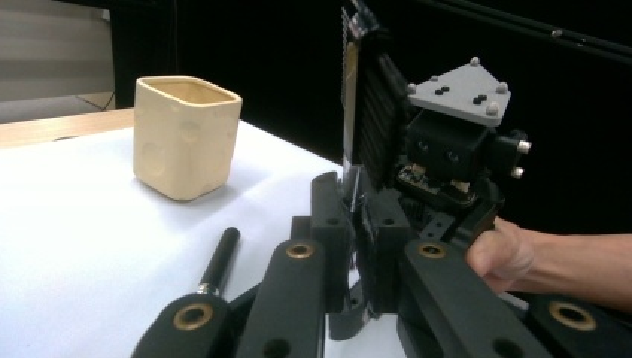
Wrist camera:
i wonder if the cream square cup is wider than 20 centimetres
Answer yes or no. Answer: No
What's the depth of the cream square cup in this frame, in cm? Answer: 28.4 centimetres
